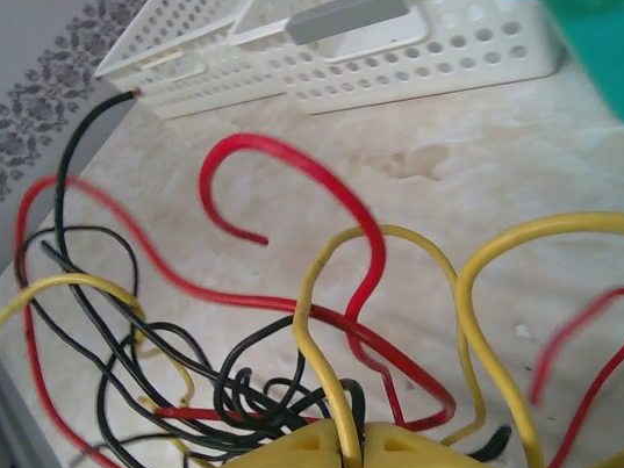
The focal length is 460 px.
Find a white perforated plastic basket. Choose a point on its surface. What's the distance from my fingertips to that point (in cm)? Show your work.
Where the fingertips would meet: at (355, 445), depth ≈ 9.3 cm
White perforated plastic basket: at (459, 38), depth ≈ 24.8 cm
Forward = object depth - fingertip depth = 24.8 - 9.3 = 15.5 cm
Right of the fingertips ≈ 5.8 cm
Down from the fingertips ≈ -16.3 cm
Straight-line distance = √(forward² + right² + down²) = √(15.5² + 5.8² + (-16.3)²) = 23.2 cm
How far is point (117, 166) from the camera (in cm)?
53.8
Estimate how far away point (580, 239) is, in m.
0.200
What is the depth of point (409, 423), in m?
0.197
